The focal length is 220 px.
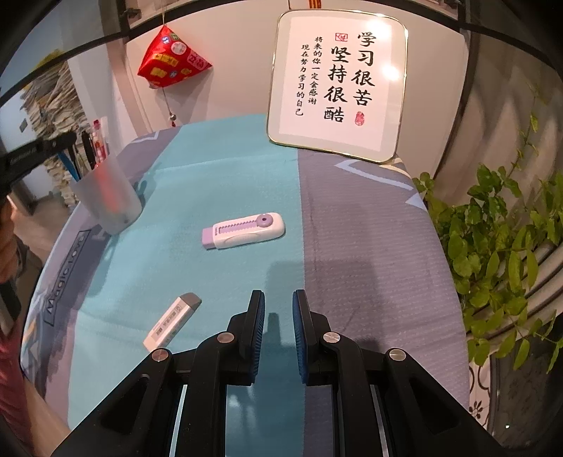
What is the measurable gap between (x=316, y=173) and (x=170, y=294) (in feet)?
0.708

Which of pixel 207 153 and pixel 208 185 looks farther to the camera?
pixel 207 153

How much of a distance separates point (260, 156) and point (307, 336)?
0.269 m

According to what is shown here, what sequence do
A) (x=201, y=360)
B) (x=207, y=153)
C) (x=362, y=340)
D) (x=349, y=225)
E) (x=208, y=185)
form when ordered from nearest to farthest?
(x=201, y=360) → (x=362, y=340) → (x=349, y=225) → (x=208, y=185) → (x=207, y=153)

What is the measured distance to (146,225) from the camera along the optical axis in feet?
0.769

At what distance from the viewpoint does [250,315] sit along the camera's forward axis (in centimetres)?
9.5

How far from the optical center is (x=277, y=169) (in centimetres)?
27.2

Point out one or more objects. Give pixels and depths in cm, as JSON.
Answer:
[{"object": "cup", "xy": [107, 197], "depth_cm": 19.3}]

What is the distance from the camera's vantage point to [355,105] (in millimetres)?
241

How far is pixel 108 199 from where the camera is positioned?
7.71 inches

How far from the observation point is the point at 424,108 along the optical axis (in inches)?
18.72

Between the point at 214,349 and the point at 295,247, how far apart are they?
139 millimetres

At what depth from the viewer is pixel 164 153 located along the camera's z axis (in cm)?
34.2

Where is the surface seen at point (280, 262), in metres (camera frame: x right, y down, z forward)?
(0.001, 0.020, 0.191)

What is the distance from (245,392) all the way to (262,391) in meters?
0.012

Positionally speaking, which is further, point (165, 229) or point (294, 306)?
point (165, 229)

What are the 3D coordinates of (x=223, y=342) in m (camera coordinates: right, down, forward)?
(-0.021, 0.039, 0.075)

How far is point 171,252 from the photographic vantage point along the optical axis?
20.6 cm
